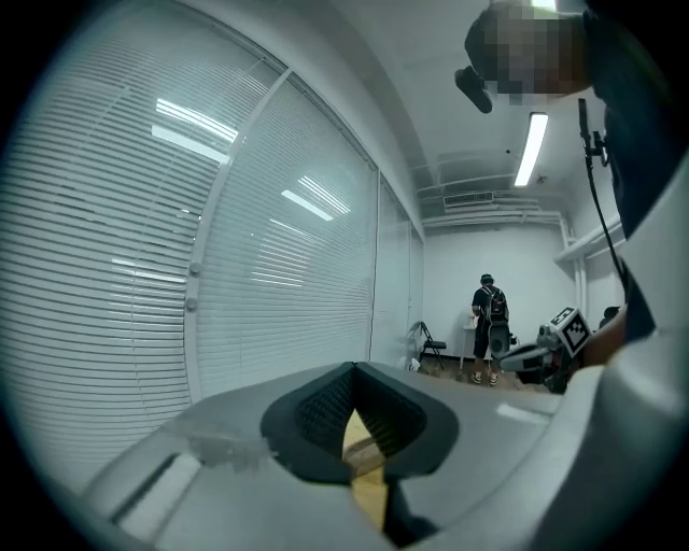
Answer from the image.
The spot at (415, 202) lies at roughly two hundred sixty-seven centimetres from the camera.
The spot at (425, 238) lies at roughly three hundred forty-three centimetres from the camera.
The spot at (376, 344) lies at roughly one hundred thirty-eight centimetres from the camera.
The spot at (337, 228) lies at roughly ninety-six centimetres from the camera.
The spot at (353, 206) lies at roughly one hundred ten centimetres from the camera.
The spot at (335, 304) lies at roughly ninety-four centimetres from the camera.
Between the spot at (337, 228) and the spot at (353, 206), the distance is twenty-eight centimetres.
